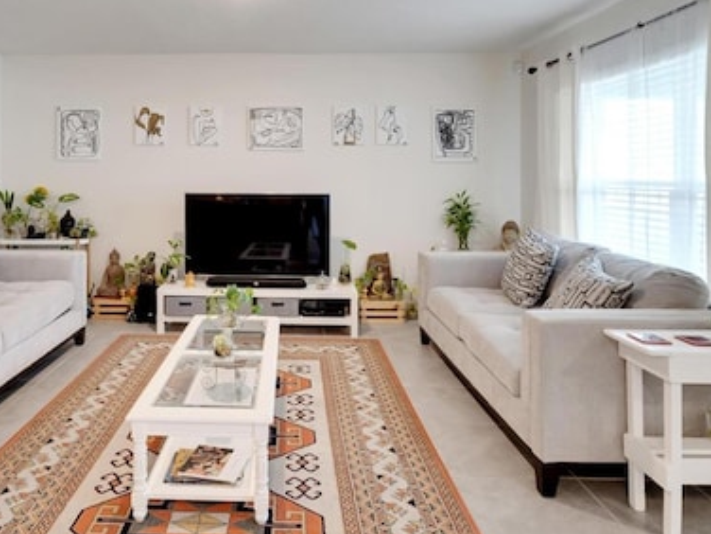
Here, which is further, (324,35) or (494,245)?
(494,245)

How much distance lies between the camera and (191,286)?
4.56 m

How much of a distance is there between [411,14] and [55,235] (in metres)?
3.61

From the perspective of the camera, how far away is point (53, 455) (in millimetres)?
2429

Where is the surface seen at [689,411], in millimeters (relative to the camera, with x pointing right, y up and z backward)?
(1288, -554, -2509)

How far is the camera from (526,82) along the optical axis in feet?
17.1

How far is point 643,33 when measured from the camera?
135 inches

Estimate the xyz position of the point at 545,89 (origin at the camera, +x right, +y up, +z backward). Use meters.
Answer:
(1.47, 1.42, -4.56)

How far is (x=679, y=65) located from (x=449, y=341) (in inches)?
80.2

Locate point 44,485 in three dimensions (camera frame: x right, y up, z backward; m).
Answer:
(-1.30, -0.91, -2.20)

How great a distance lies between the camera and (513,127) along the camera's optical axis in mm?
5359

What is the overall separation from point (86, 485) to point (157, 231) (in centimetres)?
313

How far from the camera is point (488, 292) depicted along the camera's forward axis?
4.20 meters

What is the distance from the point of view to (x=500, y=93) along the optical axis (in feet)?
17.4

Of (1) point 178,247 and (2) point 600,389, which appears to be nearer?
(2) point 600,389

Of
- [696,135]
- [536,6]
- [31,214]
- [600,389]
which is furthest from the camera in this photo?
[31,214]

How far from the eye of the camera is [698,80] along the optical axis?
3.08 m

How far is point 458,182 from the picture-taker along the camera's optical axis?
5.35m

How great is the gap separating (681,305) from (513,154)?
2887 mm

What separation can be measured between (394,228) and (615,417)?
3.04m

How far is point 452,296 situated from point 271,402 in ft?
6.86

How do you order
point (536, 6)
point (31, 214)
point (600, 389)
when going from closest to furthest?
point (600, 389) → point (536, 6) → point (31, 214)

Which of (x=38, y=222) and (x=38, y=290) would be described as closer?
(x=38, y=290)
